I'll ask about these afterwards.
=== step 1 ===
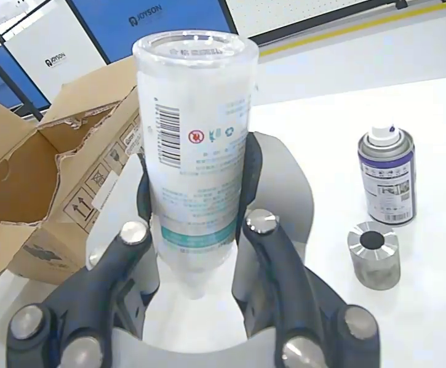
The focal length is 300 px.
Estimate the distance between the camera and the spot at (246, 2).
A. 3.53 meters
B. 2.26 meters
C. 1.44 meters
B.
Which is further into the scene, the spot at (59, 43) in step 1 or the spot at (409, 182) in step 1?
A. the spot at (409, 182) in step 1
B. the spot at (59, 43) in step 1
B.
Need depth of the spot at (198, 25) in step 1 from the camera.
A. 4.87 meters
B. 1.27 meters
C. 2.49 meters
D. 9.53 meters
C.
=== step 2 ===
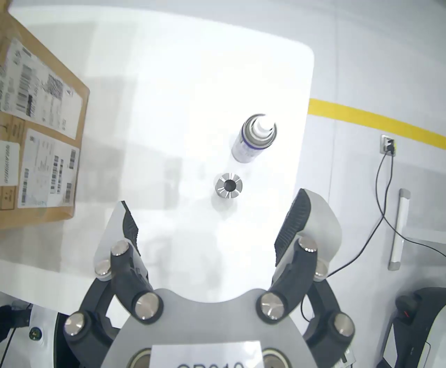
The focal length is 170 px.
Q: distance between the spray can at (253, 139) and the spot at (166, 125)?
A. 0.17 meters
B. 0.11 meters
A.
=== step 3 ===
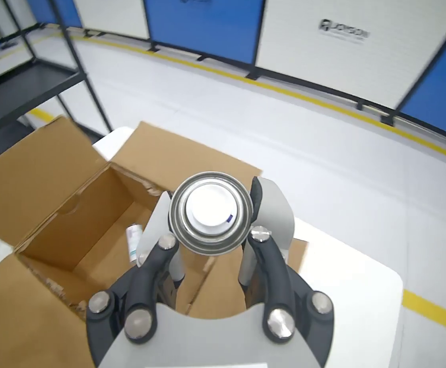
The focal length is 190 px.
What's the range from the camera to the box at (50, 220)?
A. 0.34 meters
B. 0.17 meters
A.
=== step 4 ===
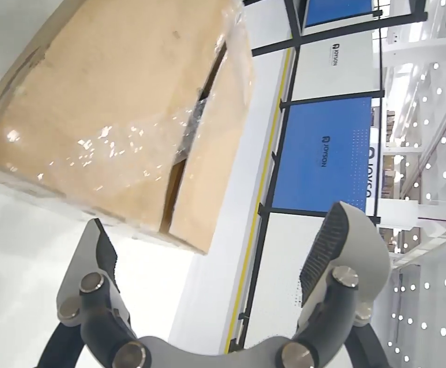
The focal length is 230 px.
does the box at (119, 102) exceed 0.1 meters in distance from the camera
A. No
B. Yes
B.
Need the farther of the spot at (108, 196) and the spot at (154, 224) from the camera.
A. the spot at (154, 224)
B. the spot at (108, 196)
A.
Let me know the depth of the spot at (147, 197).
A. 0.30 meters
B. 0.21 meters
B.
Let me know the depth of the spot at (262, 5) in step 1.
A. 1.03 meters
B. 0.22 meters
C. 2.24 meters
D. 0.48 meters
C.
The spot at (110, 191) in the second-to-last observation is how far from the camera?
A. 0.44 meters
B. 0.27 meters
A.
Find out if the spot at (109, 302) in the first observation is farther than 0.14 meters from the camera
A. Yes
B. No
B.
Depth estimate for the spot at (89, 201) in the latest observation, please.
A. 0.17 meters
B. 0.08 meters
A.
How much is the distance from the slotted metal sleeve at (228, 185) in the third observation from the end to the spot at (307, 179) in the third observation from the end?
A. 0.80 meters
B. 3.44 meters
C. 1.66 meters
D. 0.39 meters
A.
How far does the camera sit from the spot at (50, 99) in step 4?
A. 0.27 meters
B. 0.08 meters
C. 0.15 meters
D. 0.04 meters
C.
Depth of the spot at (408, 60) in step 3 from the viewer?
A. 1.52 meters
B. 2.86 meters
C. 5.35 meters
A.
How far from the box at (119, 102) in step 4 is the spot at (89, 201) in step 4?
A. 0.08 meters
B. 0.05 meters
A.
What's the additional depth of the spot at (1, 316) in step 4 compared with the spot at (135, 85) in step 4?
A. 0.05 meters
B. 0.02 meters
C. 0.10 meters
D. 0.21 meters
A.
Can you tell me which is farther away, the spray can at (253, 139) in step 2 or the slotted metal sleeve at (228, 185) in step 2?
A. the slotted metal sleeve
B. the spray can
A.
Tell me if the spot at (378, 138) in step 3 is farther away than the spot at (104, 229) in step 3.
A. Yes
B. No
A.
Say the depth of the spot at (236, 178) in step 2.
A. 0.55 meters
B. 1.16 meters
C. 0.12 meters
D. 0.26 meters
D.
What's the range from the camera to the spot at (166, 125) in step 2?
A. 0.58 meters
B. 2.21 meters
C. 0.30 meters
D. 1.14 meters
C.
